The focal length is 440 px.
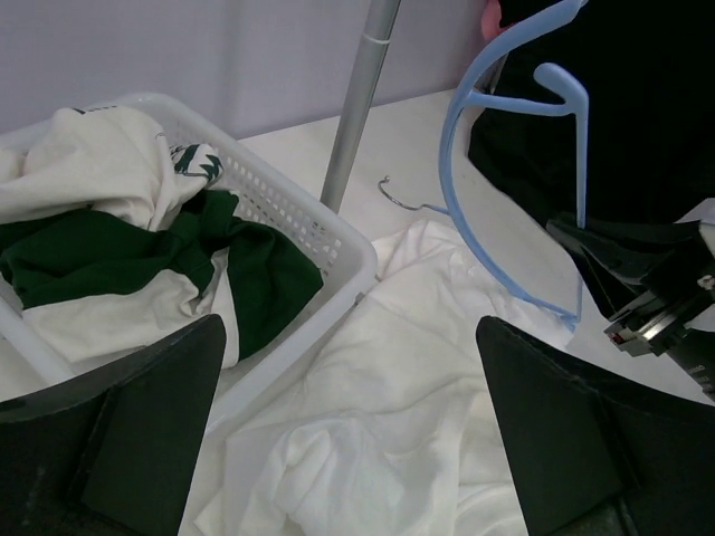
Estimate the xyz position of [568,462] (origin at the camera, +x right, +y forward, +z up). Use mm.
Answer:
(43, 89, -39)

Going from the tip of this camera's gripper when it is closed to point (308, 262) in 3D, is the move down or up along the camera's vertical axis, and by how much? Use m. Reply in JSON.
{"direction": "up", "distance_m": 0.028}

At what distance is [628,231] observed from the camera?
0.851 feet

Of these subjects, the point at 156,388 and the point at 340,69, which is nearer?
the point at 156,388

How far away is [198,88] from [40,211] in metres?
0.275

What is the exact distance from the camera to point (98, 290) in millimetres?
332

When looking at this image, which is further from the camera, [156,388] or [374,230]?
[374,230]

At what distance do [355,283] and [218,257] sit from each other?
135 millimetres

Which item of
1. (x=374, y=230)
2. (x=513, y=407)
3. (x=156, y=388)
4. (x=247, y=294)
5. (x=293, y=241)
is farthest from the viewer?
(x=374, y=230)

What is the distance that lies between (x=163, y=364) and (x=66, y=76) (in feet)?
1.577

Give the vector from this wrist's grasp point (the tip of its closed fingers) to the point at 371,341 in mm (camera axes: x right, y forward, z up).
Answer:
(14, 287, -50)

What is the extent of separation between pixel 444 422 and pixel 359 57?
320 mm

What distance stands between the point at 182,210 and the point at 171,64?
0.221 meters

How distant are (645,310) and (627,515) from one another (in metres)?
0.194

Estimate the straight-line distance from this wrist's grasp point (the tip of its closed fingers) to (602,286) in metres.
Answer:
0.212

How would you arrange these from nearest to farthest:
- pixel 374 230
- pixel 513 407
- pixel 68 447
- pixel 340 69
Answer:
1. pixel 68 447
2. pixel 513 407
3. pixel 374 230
4. pixel 340 69

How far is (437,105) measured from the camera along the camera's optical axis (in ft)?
2.622

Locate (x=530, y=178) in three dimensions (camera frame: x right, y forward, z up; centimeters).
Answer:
(26.9, 68.4, 14.8)

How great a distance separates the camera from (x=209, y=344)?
134 millimetres

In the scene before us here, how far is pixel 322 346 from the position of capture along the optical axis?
446 mm

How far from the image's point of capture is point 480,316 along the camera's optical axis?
1.557ft

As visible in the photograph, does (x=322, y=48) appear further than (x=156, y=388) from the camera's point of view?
Yes

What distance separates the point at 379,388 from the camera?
0.417 metres

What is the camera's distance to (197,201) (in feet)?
1.313

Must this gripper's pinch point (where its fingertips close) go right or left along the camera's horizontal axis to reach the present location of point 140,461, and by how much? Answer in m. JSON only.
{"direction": "left", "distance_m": 0.044}

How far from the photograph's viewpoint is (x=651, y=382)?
0.511m

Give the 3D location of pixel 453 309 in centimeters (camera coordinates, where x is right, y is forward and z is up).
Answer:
(10.1, 47.0, -4.1)
